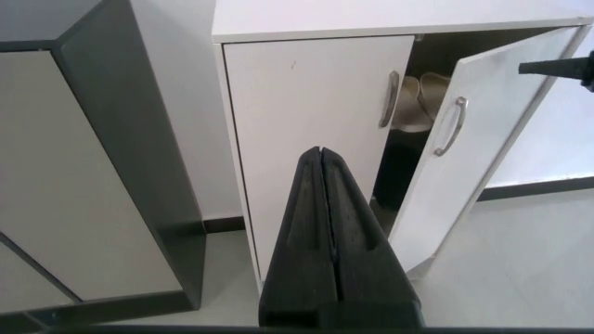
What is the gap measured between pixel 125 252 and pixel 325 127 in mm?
437

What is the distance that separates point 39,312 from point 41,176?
1.497 ft

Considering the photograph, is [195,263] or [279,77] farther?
[195,263]

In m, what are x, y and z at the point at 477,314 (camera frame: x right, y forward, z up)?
(0.478, 0.797, -0.378)

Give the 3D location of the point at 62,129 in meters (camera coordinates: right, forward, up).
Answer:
(-0.288, 0.372, 0.051)

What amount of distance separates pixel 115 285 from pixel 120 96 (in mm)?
422

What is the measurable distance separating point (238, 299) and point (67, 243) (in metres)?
0.435

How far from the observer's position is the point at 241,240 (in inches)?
36.57

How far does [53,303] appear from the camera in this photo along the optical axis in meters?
0.648

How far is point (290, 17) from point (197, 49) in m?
0.273

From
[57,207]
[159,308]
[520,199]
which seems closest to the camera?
[57,207]

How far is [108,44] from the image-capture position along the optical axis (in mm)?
415

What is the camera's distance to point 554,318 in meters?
0.796

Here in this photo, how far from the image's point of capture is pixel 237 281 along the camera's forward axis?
841 mm

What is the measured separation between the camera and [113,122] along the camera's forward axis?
0.413m

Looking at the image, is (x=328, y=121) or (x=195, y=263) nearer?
(x=328, y=121)

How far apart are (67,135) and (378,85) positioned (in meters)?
0.402

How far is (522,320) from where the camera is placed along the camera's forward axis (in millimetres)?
791

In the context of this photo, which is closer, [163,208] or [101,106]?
[101,106]

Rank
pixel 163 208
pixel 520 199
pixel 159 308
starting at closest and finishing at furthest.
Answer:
pixel 163 208 → pixel 159 308 → pixel 520 199

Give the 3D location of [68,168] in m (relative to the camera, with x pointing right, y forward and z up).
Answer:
(-0.313, 0.413, 0.004)

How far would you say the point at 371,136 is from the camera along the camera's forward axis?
45.9cm

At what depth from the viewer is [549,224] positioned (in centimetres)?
98.0
